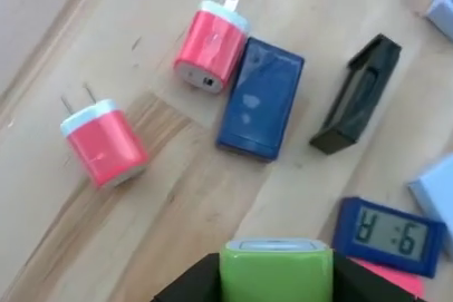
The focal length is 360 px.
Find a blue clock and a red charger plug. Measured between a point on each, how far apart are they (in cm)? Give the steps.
Blue clock: at (384, 236), depth ~ 20.6 cm
Red charger plug: at (212, 48), depth ~ 17.8 cm
Gap across the image ~ 13.6 cm
Depth gap = 20.6 - 17.8 = 2.8 cm
Distance = sqrt(gap across the image**2 + depth gap**2) = sqrt(13.6**2 + 2.8**2) = 13.9 cm
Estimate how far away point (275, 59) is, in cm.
19.3
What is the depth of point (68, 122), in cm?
16.4
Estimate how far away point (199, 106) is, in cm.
20.3
